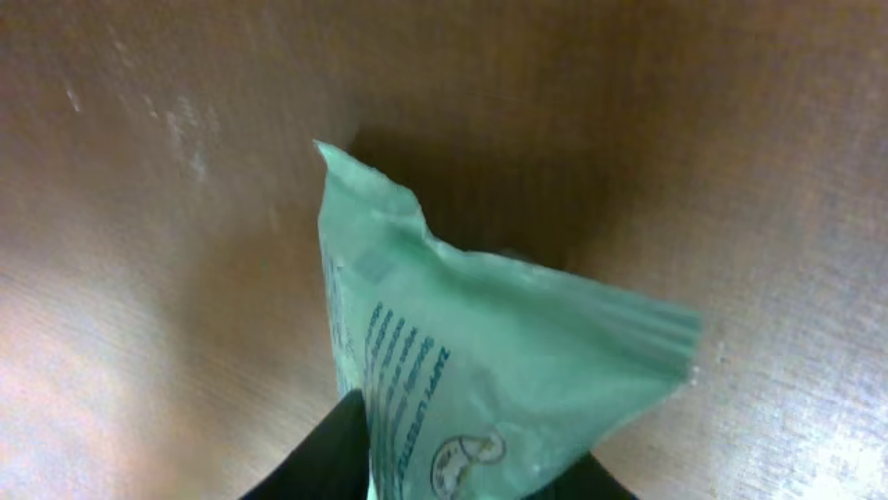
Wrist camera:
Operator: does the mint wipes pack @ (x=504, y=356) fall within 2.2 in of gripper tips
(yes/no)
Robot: Yes.
